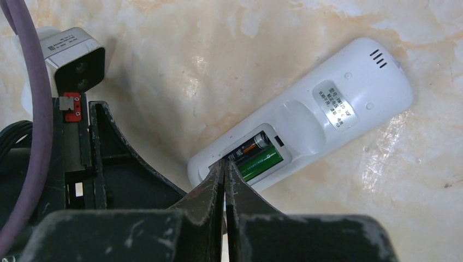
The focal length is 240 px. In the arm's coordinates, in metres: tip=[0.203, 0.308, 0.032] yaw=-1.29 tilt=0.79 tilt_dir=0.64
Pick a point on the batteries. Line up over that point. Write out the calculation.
Batteries: pixel (261, 156)
Going straight down, the gripper lands at: (236, 157)
Offset right in the image: about 0.023 m
Offset up in the image: about 0.008 m
Image right, in the arm's axes = (cos(yaw), sin(yaw)) = (cos(-1.29), sin(-1.29)) = (0.277, -0.961)
Image up, in the arm's axes = (-sin(yaw), cos(yaw)) = (0.961, 0.277)
Move = offset right * image right + offset up * image up = 0.023 * (0.277, -0.961) + 0.008 * (0.961, 0.277) = (0.014, -0.020) m
Target = tip + move = (0.203, 0.308) + (0.014, -0.020) = (0.217, 0.288) m
Distance to move = sqrt(0.014^2 + (-0.020)^2) = 0.024 m
Lined up already (within 0.02 m)? 0.024 >= 0.02, so no
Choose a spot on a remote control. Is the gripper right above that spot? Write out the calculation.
Remote control: pixel (328, 114)
Going straight down, the gripper lands at: (236, 157)
Offset right in the image: about 0.058 m
Offset up in the image: about 0.033 m
Image right, in the arm's axes = (cos(yaw), sin(yaw)) = (cos(-1.29), sin(-1.29)) = (0.277, -0.961)
Image up, in the arm's axes = (-sin(yaw), cos(yaw)) = (0.961, 0.277)
Move = offset right * image right + offset up * image up = 0.058 * (0.277, -0.961) + 0.033 * (0.961, 0.277) = (0.048, -0.047) m
Target = tip + move = (0.203, 0.308) + (0.048, -0.047) = (0.251, 0.261) m
Distance to move = sqrt(0.048^2 + (-0.047)^2) = 0.067 m
Lined up (within 0.02 m)? 0.067 >= 0.02, so no
